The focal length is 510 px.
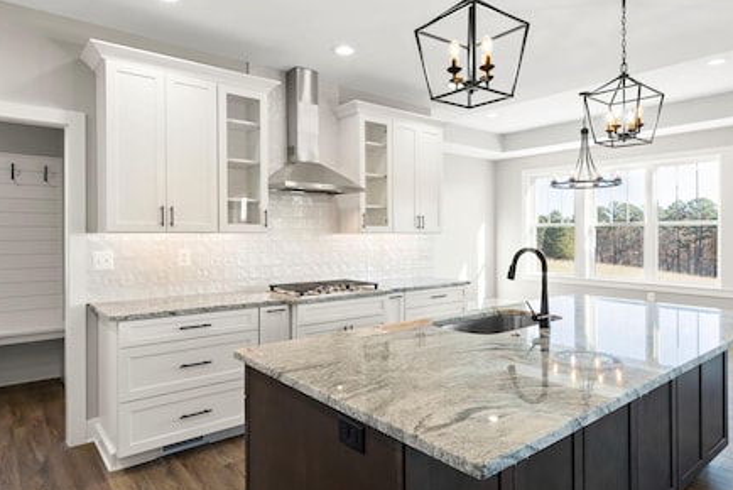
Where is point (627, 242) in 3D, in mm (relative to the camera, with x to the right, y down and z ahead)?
(3605, -40, 6936)

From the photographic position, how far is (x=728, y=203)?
5.88 meters

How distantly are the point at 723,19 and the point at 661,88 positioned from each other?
216 cm

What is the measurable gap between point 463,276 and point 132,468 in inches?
228

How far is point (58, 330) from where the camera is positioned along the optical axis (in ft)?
14.7

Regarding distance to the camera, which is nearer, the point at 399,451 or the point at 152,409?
the point at 399,451

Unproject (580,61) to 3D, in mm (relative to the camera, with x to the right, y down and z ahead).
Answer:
(1725, -1481, 4031)

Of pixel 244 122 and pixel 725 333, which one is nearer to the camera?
pixel 725 333

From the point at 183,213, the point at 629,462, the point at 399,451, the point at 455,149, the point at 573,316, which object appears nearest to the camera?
the point at 399,451

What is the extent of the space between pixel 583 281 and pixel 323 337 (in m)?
6.16

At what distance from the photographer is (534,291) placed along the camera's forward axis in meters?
8.01

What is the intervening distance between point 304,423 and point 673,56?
3.99m

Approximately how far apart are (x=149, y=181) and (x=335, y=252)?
178cm

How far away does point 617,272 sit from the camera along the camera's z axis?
7039 millimetres

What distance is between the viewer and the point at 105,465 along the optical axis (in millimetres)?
2972

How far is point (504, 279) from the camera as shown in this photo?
8.47 metres

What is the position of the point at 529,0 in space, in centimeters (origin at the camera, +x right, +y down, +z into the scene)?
(97, -145, 297)

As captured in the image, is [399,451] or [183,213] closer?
[399,451]

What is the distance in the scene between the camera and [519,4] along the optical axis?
118 inches

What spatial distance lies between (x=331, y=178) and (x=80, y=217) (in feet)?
5.79

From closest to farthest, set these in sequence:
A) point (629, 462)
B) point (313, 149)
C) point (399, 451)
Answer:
point (399, 451), point (629, 462), point (313, 149)

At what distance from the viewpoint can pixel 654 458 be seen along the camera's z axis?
2216 millimetres

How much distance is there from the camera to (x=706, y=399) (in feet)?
8.76
